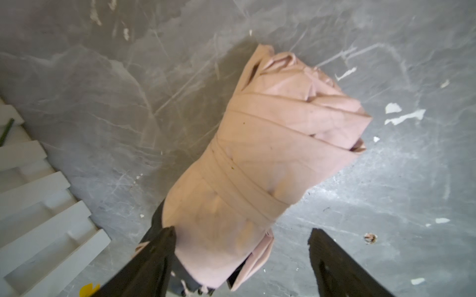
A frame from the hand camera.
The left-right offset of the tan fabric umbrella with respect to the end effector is 2.3 cm right.
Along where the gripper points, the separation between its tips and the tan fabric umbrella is 1.1 cm.
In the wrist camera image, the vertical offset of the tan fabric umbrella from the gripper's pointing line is 5.4 cm up.
